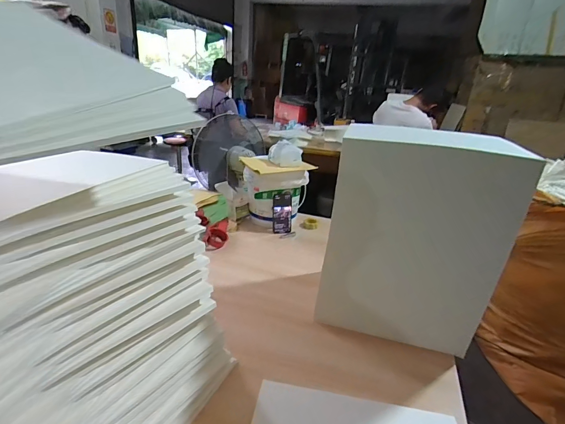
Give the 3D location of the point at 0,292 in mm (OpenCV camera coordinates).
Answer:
(-284, 81, 328)

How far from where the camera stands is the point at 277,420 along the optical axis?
1.880ft

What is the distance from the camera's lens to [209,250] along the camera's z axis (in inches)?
44.82

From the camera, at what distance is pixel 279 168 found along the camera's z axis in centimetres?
125.6

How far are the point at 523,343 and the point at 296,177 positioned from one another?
167.7cm

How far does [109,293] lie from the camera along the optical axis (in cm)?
45.8

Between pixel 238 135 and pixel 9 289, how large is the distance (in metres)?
2.45

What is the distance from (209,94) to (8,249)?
245.6 cm

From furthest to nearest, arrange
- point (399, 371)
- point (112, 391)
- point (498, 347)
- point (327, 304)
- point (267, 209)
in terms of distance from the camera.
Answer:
point (498, 347), point (267, 209), point (327, 304), point (399, 371), point (112, 391)

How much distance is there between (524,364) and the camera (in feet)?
6.05

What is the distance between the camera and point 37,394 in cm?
37.6

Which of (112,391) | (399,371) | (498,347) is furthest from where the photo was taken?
(498,347)

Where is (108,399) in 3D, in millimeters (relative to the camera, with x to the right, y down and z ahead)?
(-248, 267, 463)

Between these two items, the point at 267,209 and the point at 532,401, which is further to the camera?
the point at 532,401

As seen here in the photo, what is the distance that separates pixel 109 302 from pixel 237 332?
421 mm

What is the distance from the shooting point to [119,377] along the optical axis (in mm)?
483

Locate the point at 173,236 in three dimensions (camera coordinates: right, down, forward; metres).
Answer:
(-0.176, 0.040, 0.525)

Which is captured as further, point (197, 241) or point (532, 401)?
point (532, 401)

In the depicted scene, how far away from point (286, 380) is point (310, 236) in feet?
2.23

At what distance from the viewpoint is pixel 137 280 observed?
0.49 meters

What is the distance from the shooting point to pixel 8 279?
336 mm

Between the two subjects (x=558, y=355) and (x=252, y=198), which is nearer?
(x=252, y=198)

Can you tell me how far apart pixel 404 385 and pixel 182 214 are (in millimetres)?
599
